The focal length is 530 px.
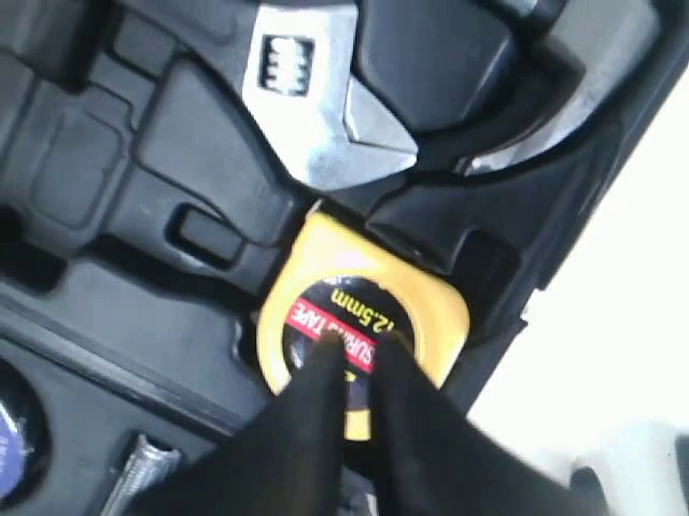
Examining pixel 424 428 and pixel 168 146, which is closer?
pixel 424 428

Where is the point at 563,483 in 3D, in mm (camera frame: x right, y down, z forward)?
(82, 91, 199)

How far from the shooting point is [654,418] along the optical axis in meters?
0.195

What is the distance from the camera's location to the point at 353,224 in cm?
17.2

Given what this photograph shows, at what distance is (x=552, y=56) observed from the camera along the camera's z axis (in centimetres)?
16.0

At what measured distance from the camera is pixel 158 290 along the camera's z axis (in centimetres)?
16.8

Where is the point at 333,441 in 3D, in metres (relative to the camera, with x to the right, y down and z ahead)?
(-0.001, 0.028, 0.073)

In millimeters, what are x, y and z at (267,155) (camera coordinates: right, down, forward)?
(-23, -25, 162)

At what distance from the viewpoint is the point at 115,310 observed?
6.59 inches

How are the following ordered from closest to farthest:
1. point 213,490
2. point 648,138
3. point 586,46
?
point 213,490, point 586,46, point 648,138

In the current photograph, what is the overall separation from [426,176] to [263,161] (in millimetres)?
52

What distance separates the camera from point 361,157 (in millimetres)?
161

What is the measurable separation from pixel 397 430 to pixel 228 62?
0.401 ft

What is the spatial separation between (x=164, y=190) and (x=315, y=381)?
0.377ft

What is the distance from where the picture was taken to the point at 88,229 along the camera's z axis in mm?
188

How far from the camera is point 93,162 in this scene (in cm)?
18.5

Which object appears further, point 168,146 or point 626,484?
point 626,484

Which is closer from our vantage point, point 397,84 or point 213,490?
point 213,490

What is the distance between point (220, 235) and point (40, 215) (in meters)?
0.063

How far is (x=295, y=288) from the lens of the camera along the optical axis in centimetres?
15.7

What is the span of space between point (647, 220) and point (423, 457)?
151mm

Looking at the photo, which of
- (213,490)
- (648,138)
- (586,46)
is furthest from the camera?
(648,138)

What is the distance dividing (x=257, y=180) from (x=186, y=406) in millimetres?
77
